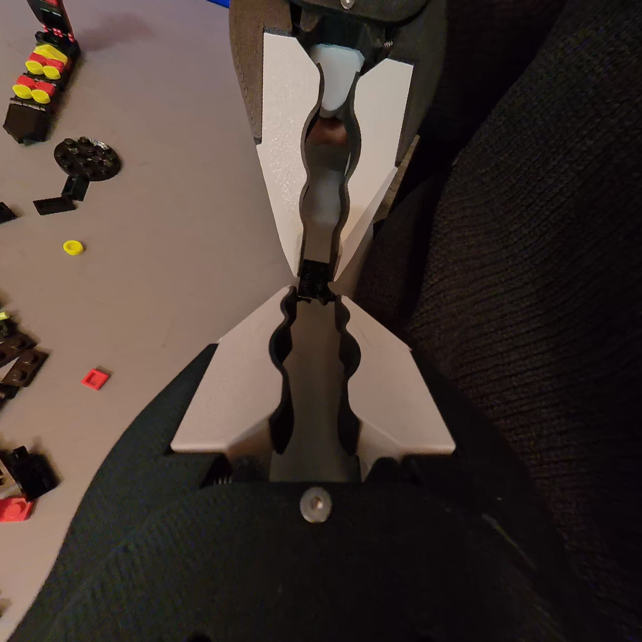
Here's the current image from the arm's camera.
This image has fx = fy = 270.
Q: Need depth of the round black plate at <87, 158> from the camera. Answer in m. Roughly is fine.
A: 0.17 m
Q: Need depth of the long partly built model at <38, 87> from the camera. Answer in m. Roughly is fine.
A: 0.17 m
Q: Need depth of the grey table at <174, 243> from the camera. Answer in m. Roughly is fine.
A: 0.17 m
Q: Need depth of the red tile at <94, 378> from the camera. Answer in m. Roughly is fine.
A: 0.13 m
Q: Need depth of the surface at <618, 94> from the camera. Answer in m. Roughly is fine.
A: 0.12 m
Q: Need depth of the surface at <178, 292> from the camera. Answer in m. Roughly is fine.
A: 0.16 m
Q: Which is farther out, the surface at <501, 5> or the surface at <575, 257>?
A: the surface at <501, 5>
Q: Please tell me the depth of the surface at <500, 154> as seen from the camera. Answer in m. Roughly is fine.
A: 0.16 m
